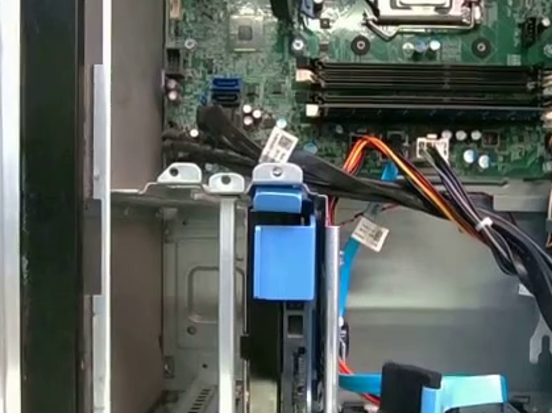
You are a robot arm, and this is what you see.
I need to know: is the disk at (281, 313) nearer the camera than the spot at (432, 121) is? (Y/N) Y.
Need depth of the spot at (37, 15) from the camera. About 17 centimeters.
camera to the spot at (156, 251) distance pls About 32 centimeters.
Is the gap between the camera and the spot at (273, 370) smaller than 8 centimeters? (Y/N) N.
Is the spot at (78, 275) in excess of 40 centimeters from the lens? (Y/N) N.
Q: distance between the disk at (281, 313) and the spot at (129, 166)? About 11 centimeters.
